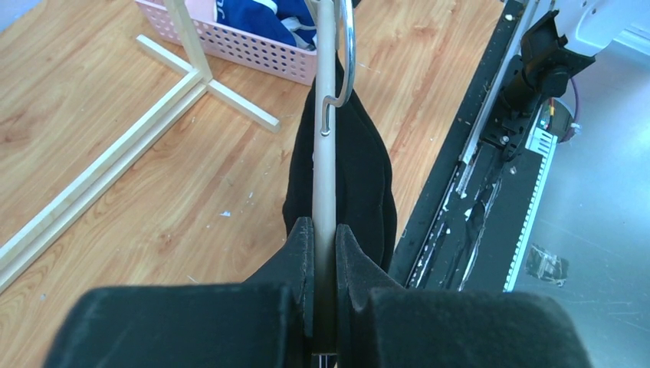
does the camera sit more than 29 cm from the spot at (50,290)
(Y/N) Answer: Y
Can you tell how far the spot at (123,29) is from the camera in centimeters? No need to be exact. Number only. Answer: 54
Say the depth of the spot at (460,140). In centimeters, please. No need to be exact. Number only. Answer: 53
Report the depth value at the spot at (494,48). In centimeters, please. No need to be exact. Number only. Answer: 60
Which object has the greater depth, the spot at (103,123) or the spot at (605,70)? Answer: spot at (605,70)
Give me the range from the camera to the spot at (224,69). In centimeters, please. No need to be exact. Number only. Answer: 53
Please estimate how far the spot at (224,69) lies from the spot at (103,123). In centimeters, please. No need to be exact. Number only. Answer: 20
